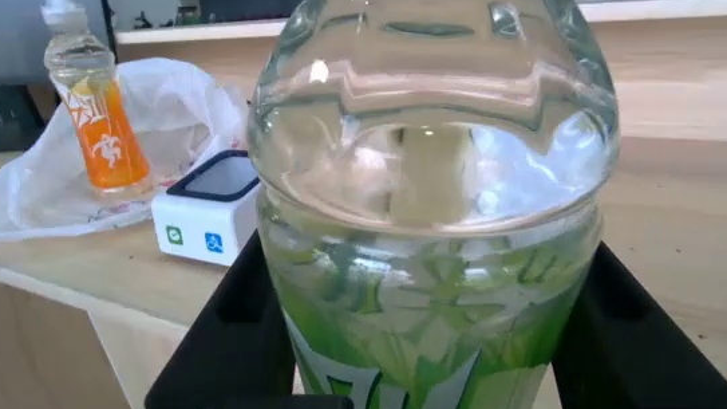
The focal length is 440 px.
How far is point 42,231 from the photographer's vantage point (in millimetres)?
475

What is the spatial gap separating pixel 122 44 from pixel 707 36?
3.039 ft

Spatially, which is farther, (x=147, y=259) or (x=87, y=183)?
(x=87, y=183)

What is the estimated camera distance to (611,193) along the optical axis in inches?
18.53

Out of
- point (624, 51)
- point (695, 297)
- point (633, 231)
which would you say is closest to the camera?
point (695, 297)

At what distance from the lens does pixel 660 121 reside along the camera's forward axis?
550mm

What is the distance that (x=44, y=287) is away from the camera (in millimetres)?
414

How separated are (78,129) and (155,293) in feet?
0.97

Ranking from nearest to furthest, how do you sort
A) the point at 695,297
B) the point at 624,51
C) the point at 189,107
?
the point at 695,297 → the point at 624,51 → the point at 189,107

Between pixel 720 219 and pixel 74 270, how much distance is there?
611 mm

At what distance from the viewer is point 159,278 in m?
0.40

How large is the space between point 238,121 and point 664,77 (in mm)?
558

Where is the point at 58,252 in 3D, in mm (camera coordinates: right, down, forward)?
(-303, 48, 456)

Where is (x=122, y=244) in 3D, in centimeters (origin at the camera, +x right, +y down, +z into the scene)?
(-24.3, 4.1, 46.2)

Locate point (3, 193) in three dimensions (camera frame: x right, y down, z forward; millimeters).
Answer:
(-417, -12, 535)

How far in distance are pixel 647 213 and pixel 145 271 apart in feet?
1.59

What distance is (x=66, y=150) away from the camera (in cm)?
61.1

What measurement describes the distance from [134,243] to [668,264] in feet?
1.63

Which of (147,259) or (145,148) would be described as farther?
(145,148)

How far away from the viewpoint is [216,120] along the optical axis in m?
0.65

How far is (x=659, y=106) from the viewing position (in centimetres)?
54.5

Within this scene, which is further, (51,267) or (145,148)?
(145,148)

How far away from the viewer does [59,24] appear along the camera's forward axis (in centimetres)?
52.0
